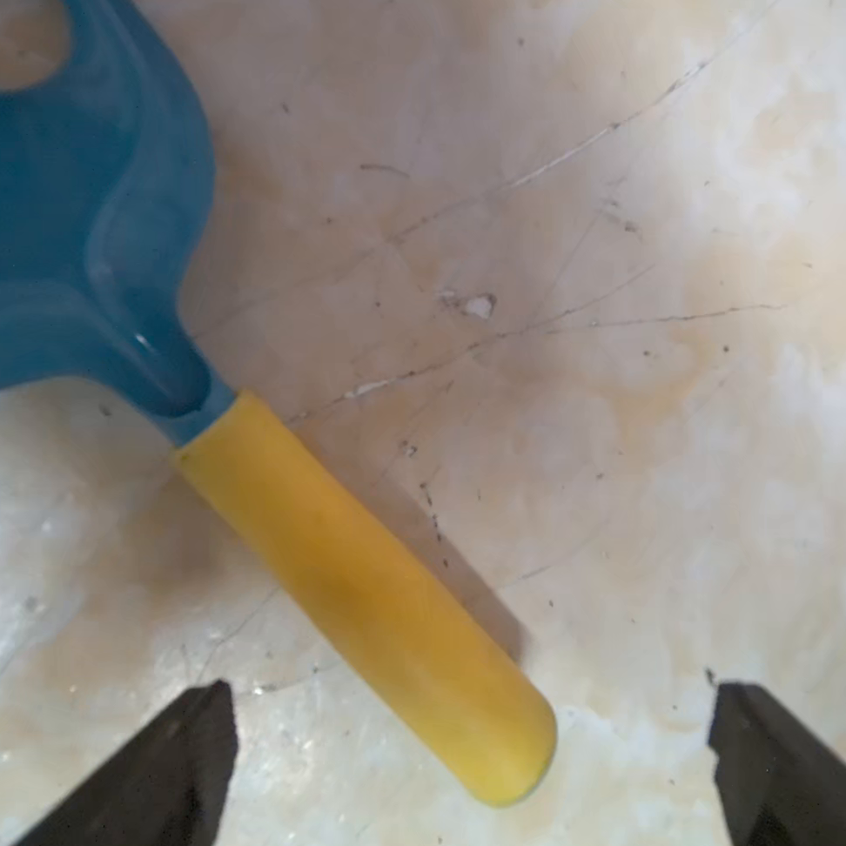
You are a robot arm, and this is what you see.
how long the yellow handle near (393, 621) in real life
Looks like 0.097m.
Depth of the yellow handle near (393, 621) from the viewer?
The depth is 0.114m.
